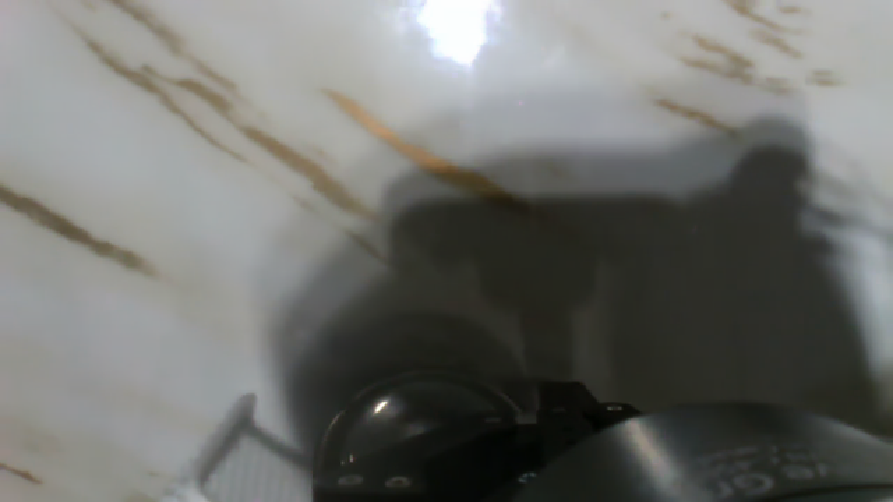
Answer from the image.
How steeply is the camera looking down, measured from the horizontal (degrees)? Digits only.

77

